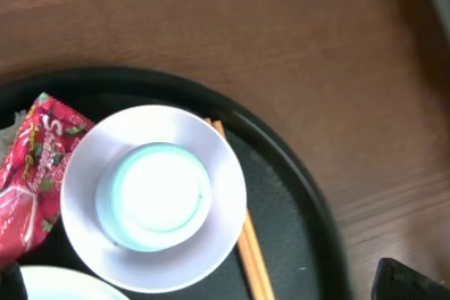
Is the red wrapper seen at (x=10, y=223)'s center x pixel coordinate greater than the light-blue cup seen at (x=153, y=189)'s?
no
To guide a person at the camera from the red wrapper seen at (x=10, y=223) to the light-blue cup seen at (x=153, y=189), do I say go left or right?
right
